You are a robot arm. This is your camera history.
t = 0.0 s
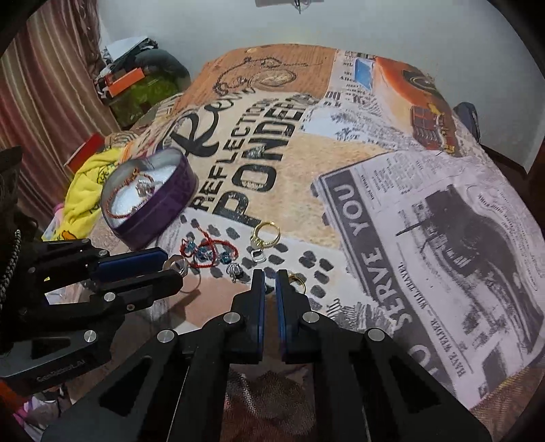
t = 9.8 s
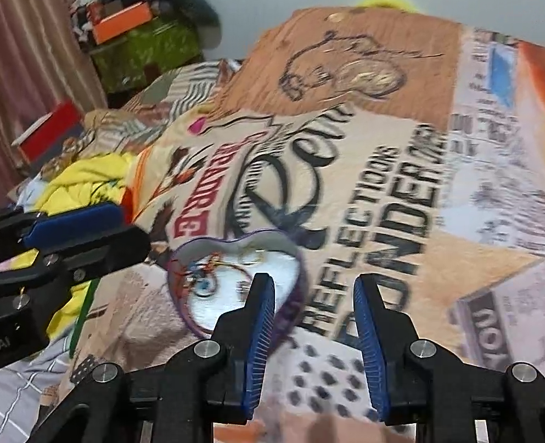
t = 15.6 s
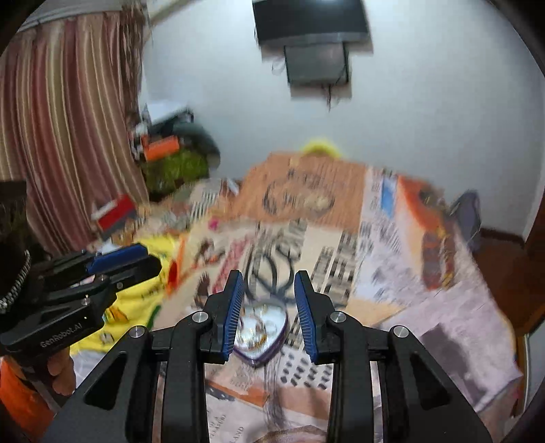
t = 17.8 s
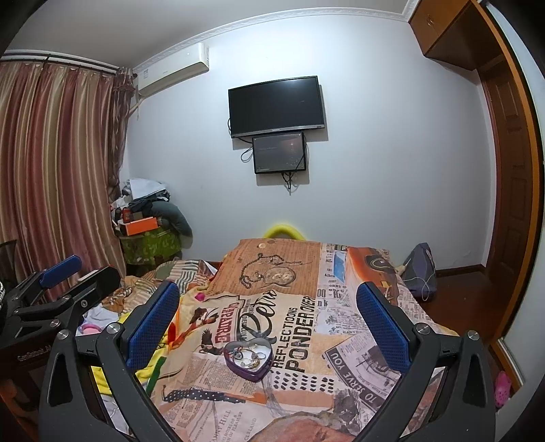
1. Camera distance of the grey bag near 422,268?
123.6 cm.
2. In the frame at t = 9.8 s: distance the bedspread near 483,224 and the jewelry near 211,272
22.2 cm.
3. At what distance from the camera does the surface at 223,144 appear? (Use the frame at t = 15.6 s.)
169.3 cm.
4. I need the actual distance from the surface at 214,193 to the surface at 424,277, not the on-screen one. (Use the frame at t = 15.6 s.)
101.0 cm.
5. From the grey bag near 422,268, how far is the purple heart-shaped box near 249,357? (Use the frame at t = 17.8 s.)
149.5 cm.
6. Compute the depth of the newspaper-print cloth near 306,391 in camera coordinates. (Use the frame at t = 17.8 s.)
29.9 cm.
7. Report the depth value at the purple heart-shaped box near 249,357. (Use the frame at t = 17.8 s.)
37.0 cm.
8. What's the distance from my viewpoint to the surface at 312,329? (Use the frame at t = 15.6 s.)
7.5 cm.
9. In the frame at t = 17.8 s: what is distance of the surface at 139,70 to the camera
159.3 cm.
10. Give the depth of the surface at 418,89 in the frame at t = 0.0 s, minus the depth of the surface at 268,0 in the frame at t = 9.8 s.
-100.0 cm.
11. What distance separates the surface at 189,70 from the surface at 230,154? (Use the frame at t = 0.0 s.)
168.6 cm.
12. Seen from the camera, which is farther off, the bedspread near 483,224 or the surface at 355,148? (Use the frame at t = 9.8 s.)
The surface at 355,148.
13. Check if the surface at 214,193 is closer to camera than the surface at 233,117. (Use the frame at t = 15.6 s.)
Yes.
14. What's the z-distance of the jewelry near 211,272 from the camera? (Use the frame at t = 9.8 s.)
25.0 cm.
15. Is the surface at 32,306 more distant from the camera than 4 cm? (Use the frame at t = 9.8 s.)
Yes.
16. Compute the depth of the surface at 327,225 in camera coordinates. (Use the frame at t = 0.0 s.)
15.6 cm.
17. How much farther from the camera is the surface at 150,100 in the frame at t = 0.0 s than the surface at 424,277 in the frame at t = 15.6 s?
84.7 cm.
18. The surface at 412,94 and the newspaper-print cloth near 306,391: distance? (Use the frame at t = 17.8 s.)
197.4 cm.
